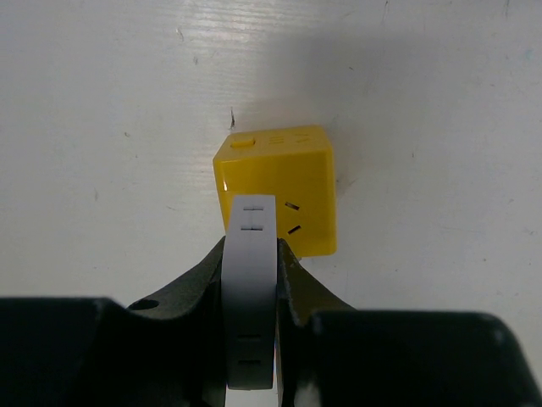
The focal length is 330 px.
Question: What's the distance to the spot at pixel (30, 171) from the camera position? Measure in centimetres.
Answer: 22.7 cm from the camera.

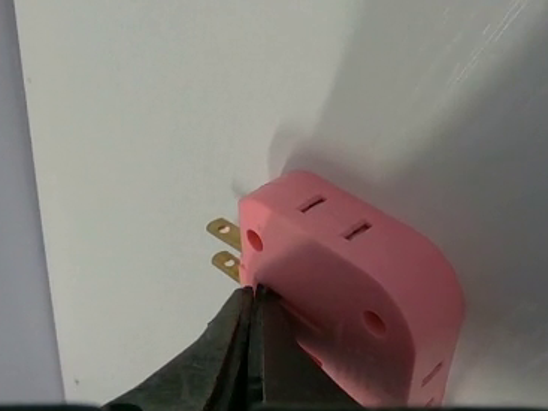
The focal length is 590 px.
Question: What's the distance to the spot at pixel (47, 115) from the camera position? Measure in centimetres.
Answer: 25.4 cm from the camera.

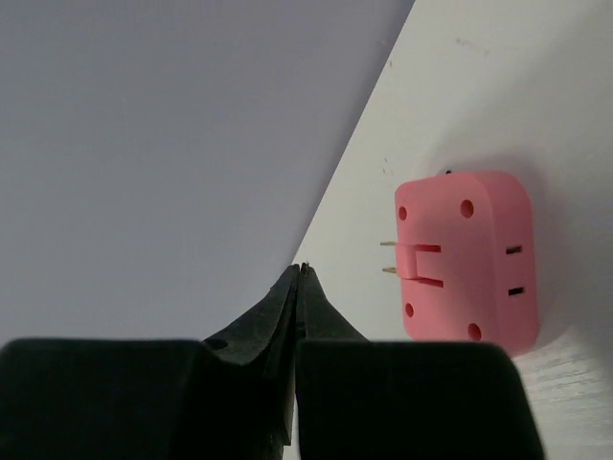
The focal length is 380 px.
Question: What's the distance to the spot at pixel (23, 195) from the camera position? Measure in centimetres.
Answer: 19.6 cm from the camera.

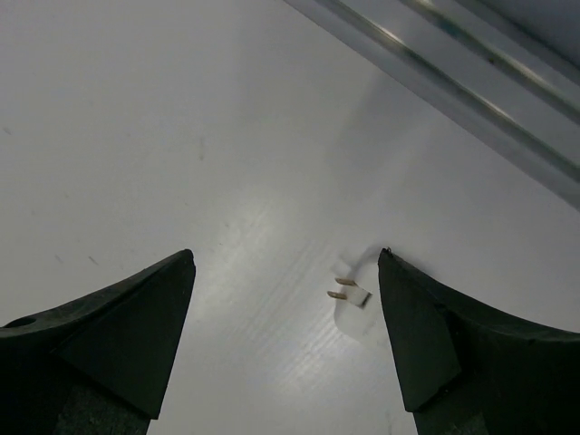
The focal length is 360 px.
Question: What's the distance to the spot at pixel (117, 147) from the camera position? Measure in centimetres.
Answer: 29.2 cm from the camera.

